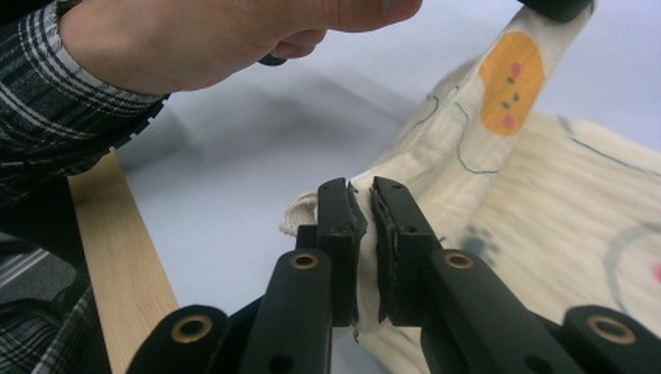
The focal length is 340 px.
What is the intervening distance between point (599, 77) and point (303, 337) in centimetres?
22.1

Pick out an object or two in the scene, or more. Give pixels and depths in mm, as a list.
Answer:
- cloth (562, 203): 151 mm

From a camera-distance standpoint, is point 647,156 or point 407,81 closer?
point 647,156

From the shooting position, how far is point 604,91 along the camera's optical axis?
180mm

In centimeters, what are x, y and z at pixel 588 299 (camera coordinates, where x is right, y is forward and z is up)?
(9.9, 12.9, -4.3)

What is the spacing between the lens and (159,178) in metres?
0.227

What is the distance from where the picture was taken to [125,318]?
178 mm

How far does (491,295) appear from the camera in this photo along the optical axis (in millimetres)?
59

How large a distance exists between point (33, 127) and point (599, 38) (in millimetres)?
325

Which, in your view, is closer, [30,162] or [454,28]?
[30,162]

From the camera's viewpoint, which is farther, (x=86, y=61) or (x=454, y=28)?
(x=454, y=28)

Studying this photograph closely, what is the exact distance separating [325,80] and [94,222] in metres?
0.184

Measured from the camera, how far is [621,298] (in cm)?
12.6

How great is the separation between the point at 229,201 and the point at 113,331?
8.9cm

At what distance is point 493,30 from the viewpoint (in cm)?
23.0

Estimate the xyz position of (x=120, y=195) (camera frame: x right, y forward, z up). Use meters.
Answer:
(-0.143, 0.230, -0.006)

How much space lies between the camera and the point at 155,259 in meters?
0.194

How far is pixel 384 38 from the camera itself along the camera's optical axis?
0.835 ft
